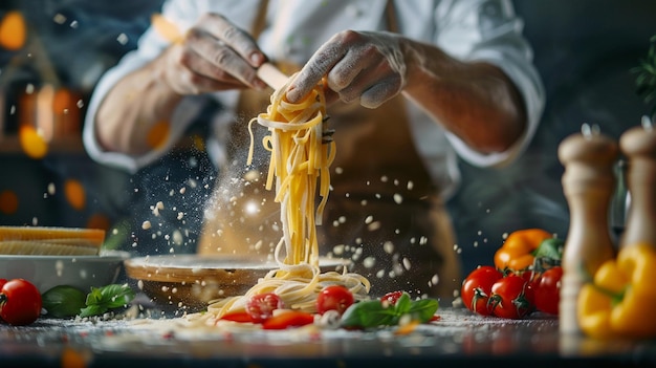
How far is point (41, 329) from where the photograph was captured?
6.38ft

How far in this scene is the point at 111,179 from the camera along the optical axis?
4227 mm

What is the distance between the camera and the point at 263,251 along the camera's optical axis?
3.47m

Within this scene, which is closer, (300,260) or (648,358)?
(648,358)

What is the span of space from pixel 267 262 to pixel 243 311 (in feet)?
1.64

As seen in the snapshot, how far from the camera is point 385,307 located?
72.7 inches

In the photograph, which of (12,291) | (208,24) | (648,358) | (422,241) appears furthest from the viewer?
(422,241)

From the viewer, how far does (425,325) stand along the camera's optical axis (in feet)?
6.48

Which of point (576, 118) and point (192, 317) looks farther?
point (576, 118)

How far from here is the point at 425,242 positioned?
12.2 ft

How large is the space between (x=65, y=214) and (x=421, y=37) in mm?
1939

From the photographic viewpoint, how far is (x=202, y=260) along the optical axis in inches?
98.2

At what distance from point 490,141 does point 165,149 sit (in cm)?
144

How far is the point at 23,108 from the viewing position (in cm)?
425

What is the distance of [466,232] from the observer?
12.8ft

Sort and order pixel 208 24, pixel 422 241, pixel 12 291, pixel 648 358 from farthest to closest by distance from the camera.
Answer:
pixel 422 241 > pixel 208 24 > pixel 12 291 > pixel 648 358

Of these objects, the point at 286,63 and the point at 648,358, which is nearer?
the point at 648,358

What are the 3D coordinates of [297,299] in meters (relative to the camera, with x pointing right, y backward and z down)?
(-0.07, -2.09, 0.28)

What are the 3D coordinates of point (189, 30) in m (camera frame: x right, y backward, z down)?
(-0.42, -2.64, -0.47)

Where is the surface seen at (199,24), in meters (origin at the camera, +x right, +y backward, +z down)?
(-0.40, -2.70, -0.50)

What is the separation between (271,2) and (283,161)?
1.65 meters

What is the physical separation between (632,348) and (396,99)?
7.96 ft

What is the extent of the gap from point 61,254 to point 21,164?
224cm
